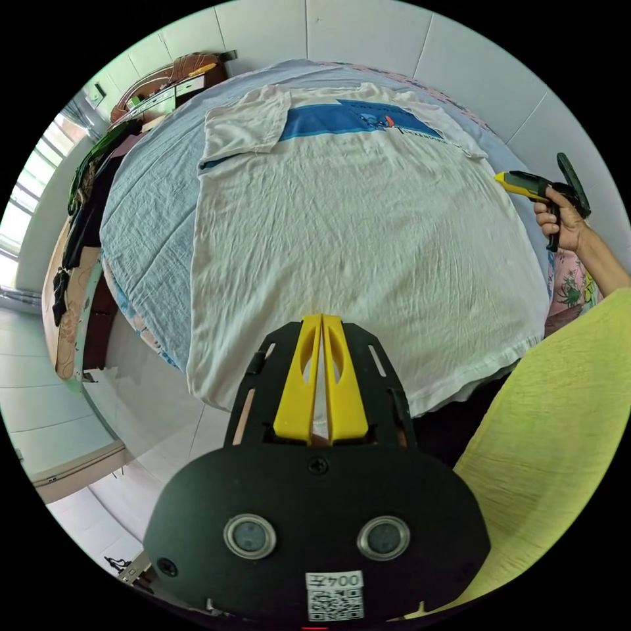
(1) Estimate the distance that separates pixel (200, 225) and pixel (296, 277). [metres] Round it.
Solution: Estimated: 0.14 metres.
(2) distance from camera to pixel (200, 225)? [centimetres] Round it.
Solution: Close to 18 centimetres.
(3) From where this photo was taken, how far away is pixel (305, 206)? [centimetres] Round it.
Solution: 19 centimetres, roughly.
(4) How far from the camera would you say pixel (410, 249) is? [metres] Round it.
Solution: About 0.18 metres.
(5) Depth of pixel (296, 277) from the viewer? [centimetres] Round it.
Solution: Its depth is about 18 centimetres.
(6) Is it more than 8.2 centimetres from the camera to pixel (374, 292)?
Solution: yes
